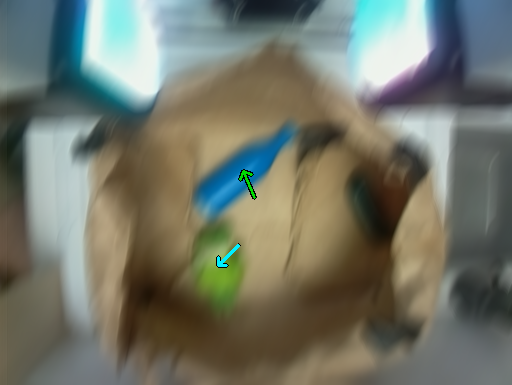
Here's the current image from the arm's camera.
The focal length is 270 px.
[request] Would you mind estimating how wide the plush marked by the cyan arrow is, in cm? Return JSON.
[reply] {"result_cm": 4.8}
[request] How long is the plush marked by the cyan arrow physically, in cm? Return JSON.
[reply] {"result_cm": 8.6}
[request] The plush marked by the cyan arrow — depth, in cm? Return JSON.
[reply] {"result_cm": 24.8}
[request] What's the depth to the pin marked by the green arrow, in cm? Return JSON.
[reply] {"result_cm": 24.7}
